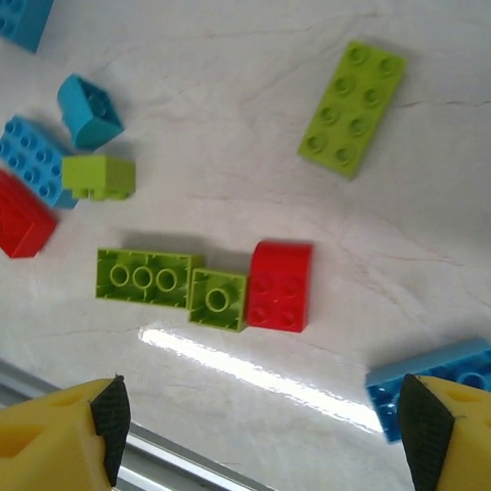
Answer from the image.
If a robot told to pick up whichever of the long green brick @ <150, 277> or the red block @ <279, 285> is on the left grabbed the wrong one, which did it grab?
the red block
Would a gripper starting at the left edge of the image have less or more risk of hitting the long green brick @ <150, 277> than one at the right edge?
more
